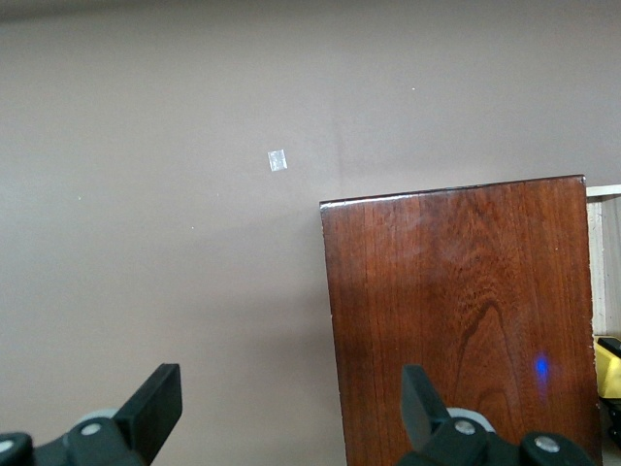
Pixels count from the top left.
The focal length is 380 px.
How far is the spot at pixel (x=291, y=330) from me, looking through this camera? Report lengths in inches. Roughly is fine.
23 in
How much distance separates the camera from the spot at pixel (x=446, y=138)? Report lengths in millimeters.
559 mm
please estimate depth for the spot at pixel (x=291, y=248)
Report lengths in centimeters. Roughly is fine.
58 cm
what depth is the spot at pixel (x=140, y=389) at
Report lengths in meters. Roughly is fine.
0.13 m
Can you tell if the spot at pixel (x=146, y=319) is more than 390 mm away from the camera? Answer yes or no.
Yes
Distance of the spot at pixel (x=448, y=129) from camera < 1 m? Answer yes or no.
Yes
